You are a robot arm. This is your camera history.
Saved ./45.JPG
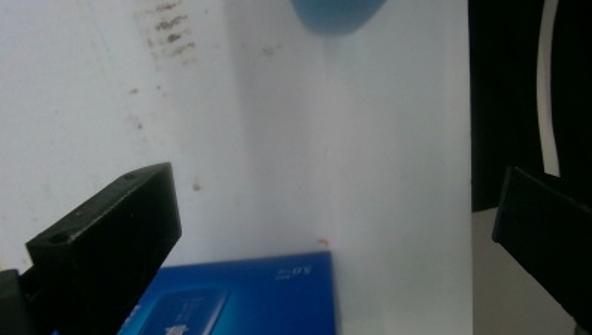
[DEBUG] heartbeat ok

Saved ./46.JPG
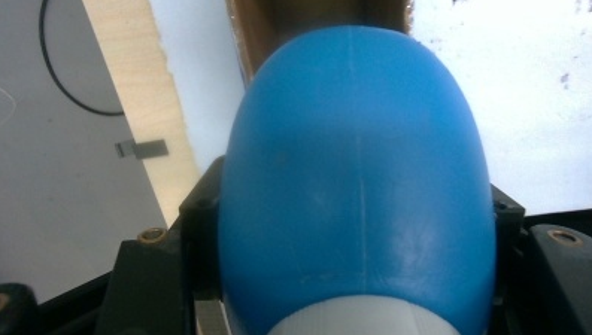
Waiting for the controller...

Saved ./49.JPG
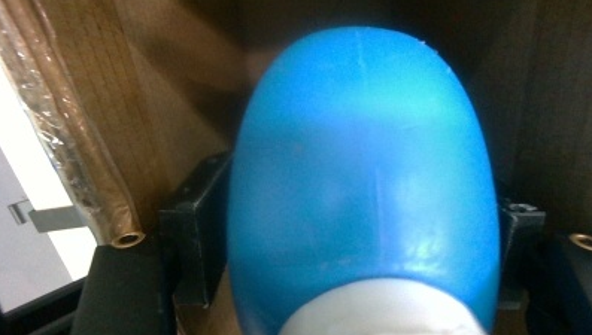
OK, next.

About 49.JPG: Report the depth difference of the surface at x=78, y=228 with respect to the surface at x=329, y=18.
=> 7.9 centimeters
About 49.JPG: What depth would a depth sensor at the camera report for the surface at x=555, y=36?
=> 8.2 centimeters
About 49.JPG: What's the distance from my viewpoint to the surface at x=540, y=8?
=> 8.7 centimeters
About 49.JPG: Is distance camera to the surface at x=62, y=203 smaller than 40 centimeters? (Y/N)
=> Y
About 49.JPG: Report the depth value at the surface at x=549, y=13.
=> 8.4 centimeters
